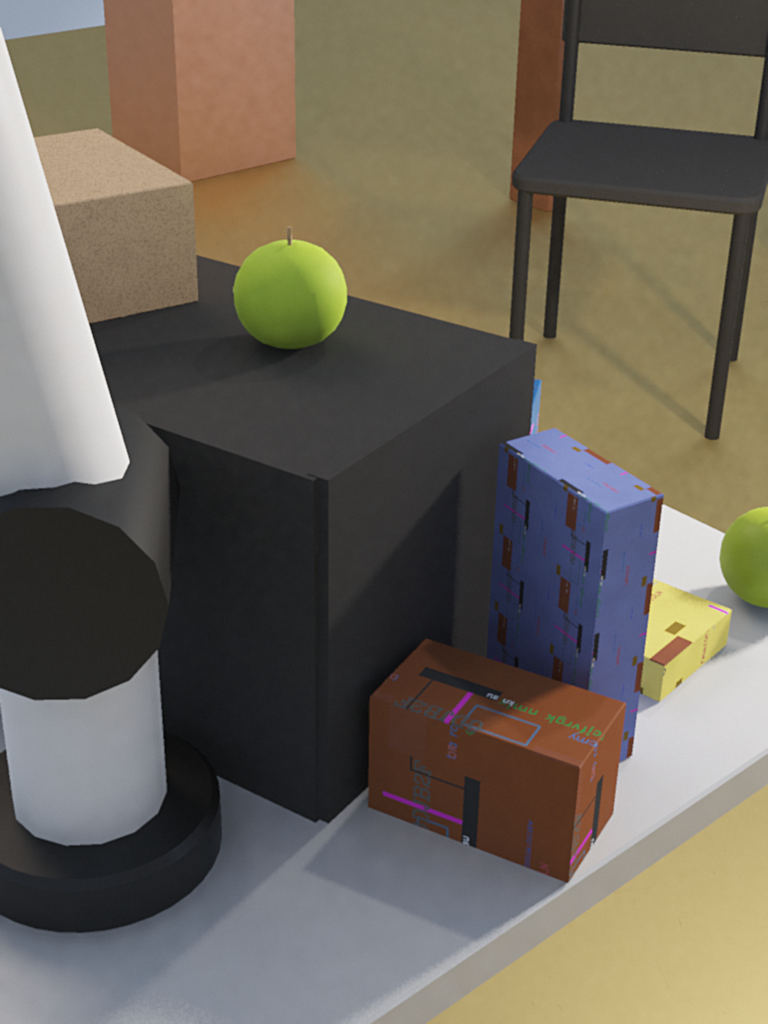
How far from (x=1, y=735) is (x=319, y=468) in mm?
288

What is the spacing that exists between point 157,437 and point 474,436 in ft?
0.60

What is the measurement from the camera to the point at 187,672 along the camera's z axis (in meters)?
0.83

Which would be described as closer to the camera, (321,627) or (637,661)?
(321,627)

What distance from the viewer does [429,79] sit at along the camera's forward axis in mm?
5202

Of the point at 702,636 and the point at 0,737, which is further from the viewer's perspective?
the point at 702,636

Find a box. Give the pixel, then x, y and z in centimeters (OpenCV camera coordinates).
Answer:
[495,757], at (5.6, 12.4, 77.1)

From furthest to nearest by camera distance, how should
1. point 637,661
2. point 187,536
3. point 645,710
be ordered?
point 645,710, point 637,661, point 187,536

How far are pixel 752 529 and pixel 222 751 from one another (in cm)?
38.1

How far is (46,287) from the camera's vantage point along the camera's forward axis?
2.063 feet

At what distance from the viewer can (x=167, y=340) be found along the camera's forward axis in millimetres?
863

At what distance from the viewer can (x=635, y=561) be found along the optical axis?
80.3 centimetres

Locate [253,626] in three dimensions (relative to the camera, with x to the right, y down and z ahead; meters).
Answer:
(-0.067, 0.059, 0.786)

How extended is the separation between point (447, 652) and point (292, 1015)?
21.5 centimetres

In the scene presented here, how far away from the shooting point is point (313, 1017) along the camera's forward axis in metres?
0.70

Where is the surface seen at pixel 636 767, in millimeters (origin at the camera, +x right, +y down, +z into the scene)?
(144, 146, 868)

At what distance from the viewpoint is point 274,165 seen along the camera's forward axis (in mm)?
4295

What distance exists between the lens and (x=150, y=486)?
27.71 inches
